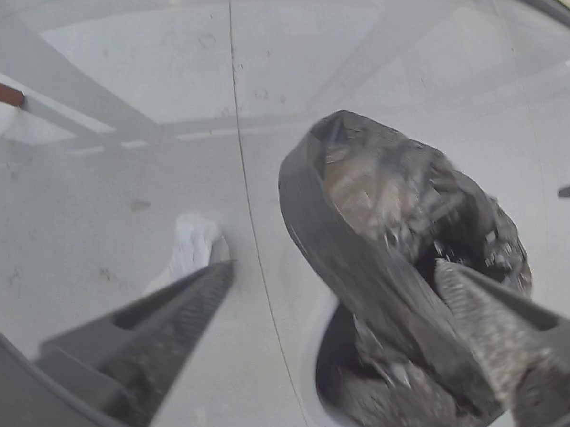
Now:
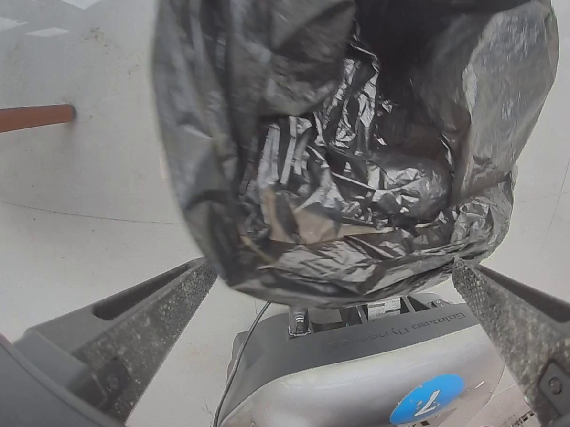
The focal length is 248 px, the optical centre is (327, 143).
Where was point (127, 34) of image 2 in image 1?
[143, 276]
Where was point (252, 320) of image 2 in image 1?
out of view
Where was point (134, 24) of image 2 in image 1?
[147, 266]
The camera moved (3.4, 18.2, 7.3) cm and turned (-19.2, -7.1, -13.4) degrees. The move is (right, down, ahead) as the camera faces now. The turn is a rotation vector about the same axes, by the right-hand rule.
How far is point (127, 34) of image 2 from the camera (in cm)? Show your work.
In image 1: (143, 276)
Lens distortion: too large to triangulate
Estimated depth ≈ 27.9 cm
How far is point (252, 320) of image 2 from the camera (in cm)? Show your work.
In image 1: out of view, so can't triangulate
Estimated depth ≈ 42.8 cm
